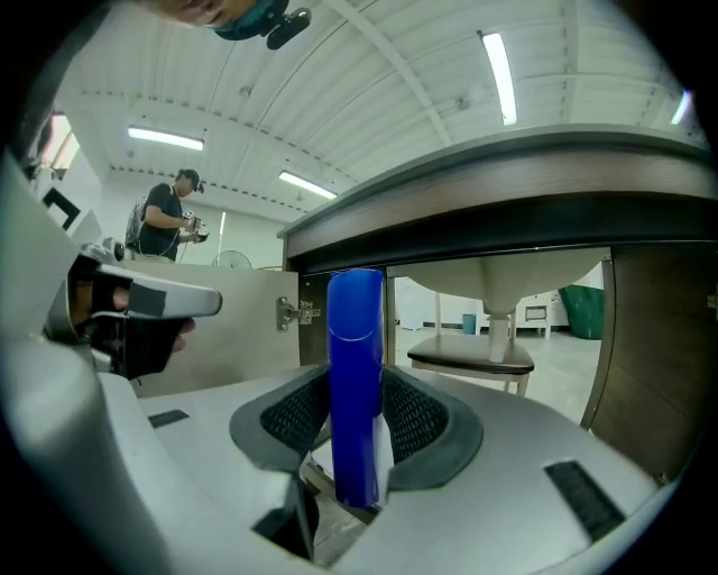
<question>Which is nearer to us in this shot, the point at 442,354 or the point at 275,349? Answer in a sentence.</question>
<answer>I'd say the point at 275,349.</answer>
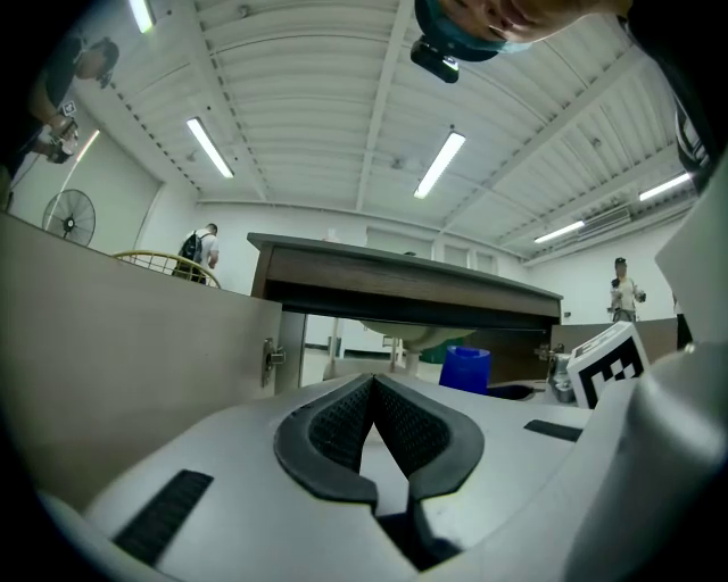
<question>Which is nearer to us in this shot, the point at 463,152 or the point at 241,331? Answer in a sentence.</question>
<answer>I'd say the point at 241,331.</answer>
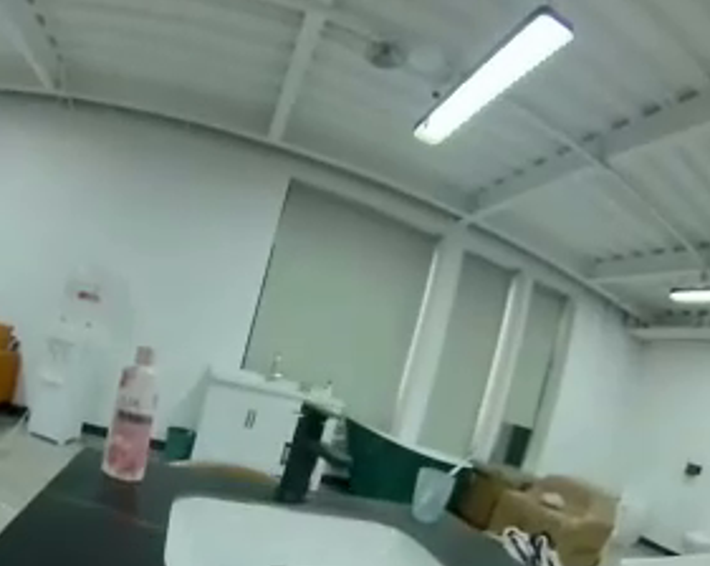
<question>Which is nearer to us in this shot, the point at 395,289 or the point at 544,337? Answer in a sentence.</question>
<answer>I'd say the point at 395,289.</answer>
